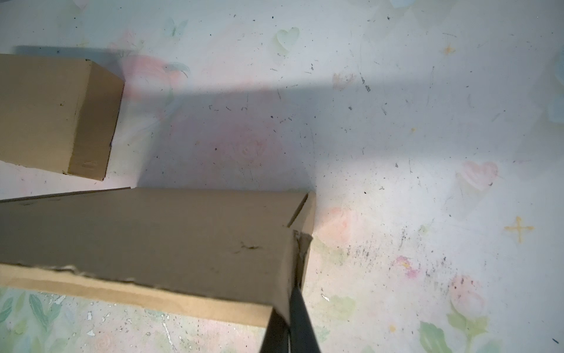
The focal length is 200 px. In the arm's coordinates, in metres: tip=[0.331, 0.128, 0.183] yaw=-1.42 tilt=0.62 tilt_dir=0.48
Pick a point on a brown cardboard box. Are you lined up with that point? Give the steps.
Brown cardboard box: pixel (59, 94)
Going straight down, the gripper lands at: (314, 241)
Error right in the image: about -0.368 m
Error up in the image: about 0.201 m
Image right, in the arm's axes = (cos(yaw), sin(yaw)) = (cos(-1.42), sin(-1.42)) = (0.150, -0.989)
Image up, in the arm's axes = (-sin(yaw), cos(yaw)) = (0.989, 0.150)
Move = error right * image right + error up * image up = -0.368 * (0.150, -0.989) + 0.201 * (0.989, 0.150) = (0.144, 0.394) m
Goal = tip + move = (0.331, 0.128) + (0.144, 0.394) = (0.475, 0.522) m
Length of the move = sqrt(0.144^2 + 0.394^2) = 0.419 m
Lined up (within 0.02 m)? 0.419 >= 0.02, so no
